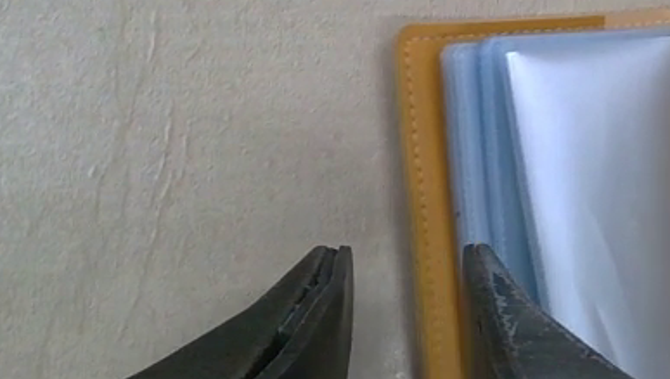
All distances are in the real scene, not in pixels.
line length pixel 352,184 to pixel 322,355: 7 cm
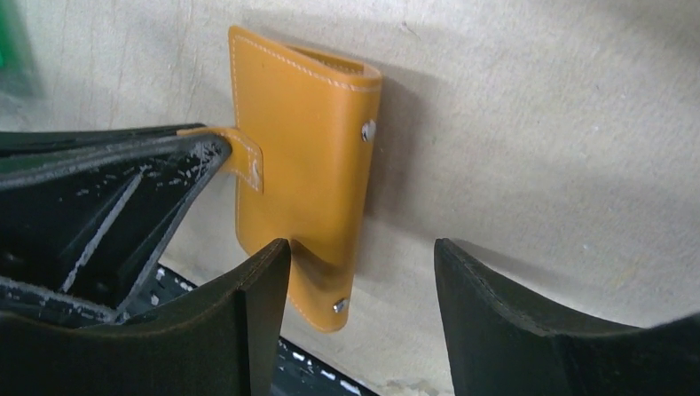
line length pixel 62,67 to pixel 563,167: 26 cm
